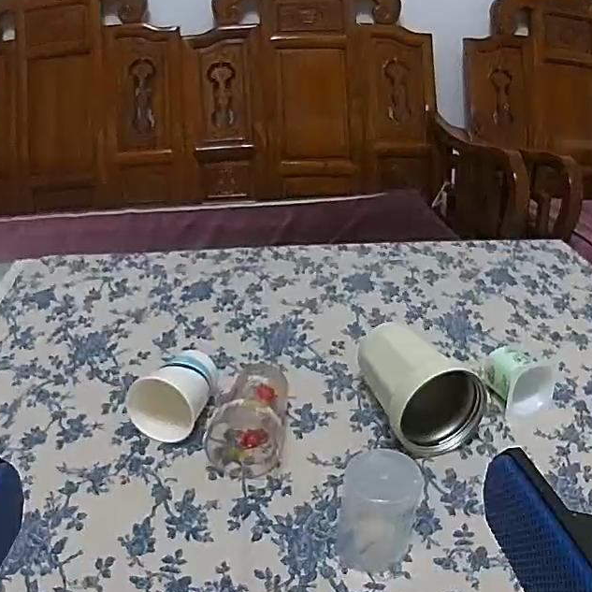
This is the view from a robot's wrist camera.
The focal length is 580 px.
If a plate must go to the right of both the white paper cup at x=165, y=405 and the small green-white cup at x=524, y=380 in the image, which one must it go beside, the white paper cup at x=165, y=405 or the small green-white cup at x=524, y=380? Answer: the small green-white cup
If the white paper cup at x=165, y=405 got shoved toward the small green-white cup at x=524, y=380, would it move to the right from the camera's view? Answer: yes
